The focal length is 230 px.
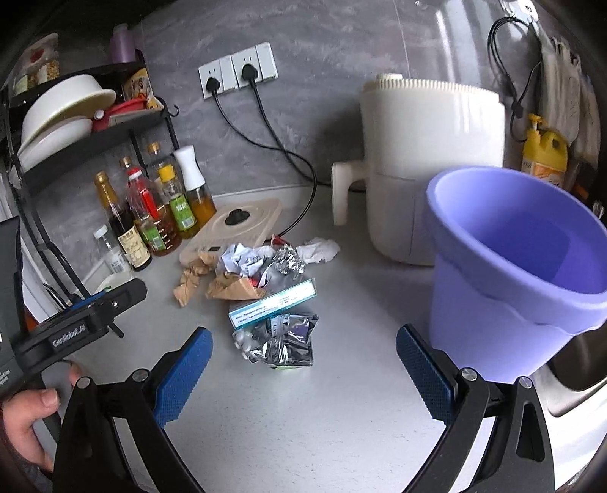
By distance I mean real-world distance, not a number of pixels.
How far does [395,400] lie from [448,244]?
160mm

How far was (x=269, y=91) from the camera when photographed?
1.258 ft

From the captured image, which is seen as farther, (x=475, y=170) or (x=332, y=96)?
(x=332, y=96)

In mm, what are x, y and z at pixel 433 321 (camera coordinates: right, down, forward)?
(128, 61, 200)

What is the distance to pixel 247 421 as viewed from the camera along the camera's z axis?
18.9 centimetres

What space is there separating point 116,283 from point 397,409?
559 millimetres

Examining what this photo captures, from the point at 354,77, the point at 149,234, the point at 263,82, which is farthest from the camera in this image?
the point at 149,234

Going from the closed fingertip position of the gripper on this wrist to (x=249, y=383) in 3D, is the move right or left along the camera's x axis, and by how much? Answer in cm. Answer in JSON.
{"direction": "left", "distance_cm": 6.0}

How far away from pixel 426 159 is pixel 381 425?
276 millimetres

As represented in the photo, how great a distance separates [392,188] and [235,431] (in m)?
0.324

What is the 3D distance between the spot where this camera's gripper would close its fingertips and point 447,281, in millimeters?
108

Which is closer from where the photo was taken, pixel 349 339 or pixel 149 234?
pixel 349 339

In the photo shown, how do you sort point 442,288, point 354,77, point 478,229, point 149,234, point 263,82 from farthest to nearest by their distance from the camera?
point 149,234
point 263,82
point 354,77
point 478,229
point 442,288

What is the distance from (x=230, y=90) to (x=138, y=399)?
537mm

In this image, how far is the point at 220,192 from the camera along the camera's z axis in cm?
56.3

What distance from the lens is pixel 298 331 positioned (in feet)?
0.779

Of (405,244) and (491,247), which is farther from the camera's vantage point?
(405,244)

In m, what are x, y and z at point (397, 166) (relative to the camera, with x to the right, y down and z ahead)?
(0.108, -0.108, 0.239)

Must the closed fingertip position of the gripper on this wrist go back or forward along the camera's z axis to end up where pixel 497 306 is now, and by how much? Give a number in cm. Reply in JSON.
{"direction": "back", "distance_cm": 3.3}

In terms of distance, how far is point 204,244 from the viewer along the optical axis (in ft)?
1.392

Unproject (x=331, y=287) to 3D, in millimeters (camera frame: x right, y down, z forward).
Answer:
(38, 38, 319)

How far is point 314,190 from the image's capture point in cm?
42.7

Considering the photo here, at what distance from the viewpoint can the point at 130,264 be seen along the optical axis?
44.2 centimetres

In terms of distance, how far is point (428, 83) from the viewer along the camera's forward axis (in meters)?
0.163

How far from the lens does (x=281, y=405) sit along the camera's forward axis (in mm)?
201

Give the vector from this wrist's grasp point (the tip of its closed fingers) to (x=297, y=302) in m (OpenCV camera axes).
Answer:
(-0.008, 0.012, 0.139)

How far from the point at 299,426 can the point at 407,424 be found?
102mm
